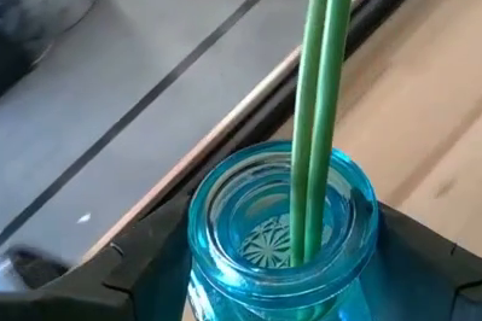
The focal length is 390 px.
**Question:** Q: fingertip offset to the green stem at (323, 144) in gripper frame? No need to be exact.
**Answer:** right: 0.01m, up: 0.03m, back: 0.02m

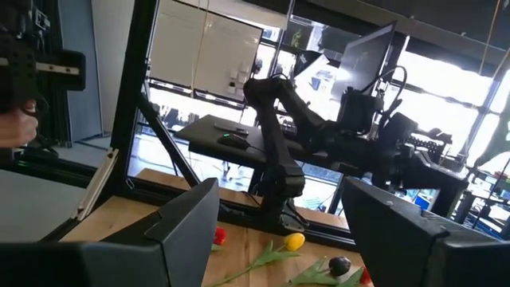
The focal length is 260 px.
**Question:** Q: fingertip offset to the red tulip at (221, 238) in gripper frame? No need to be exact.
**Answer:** left: 0.09m, down: 0.29m, forward: 0.31m

